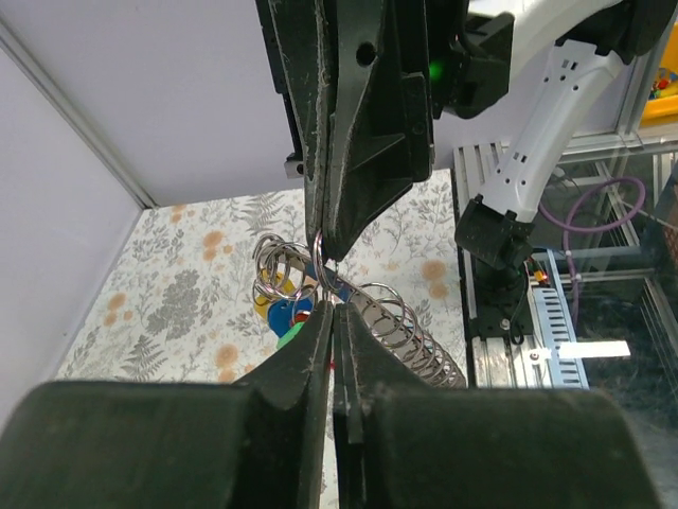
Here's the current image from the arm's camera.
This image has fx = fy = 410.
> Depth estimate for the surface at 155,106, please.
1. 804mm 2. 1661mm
1.
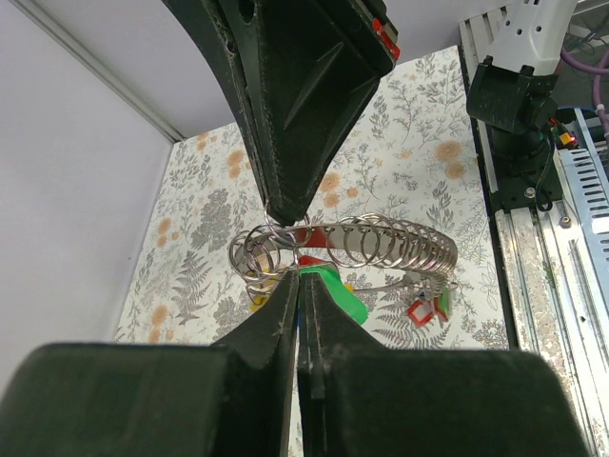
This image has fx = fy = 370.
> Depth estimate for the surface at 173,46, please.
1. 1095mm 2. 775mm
2.
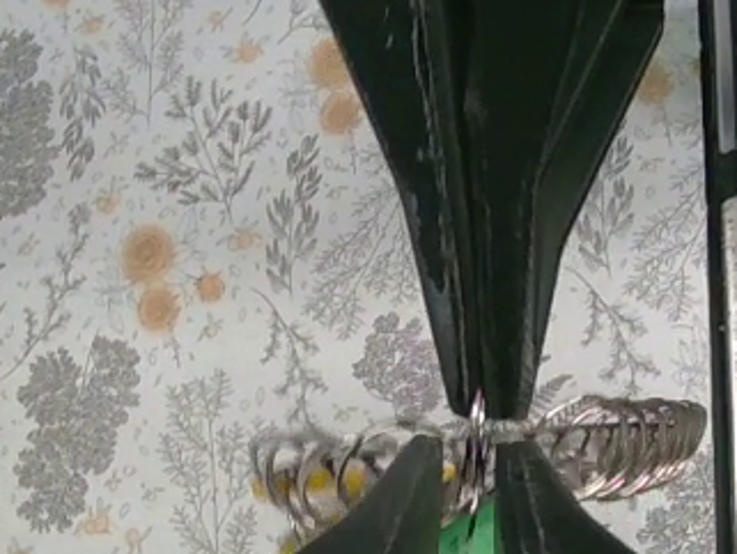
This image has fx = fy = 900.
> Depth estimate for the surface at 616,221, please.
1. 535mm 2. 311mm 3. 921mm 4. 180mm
1.
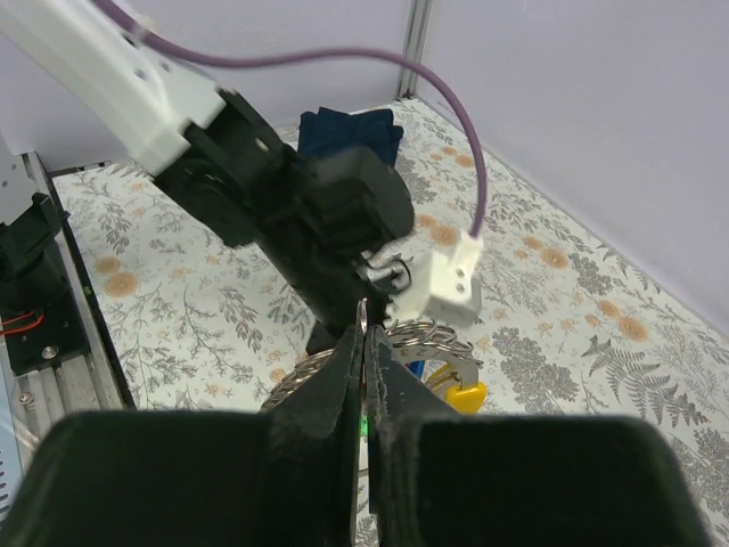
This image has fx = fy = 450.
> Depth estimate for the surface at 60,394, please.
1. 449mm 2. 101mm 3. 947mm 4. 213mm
1.
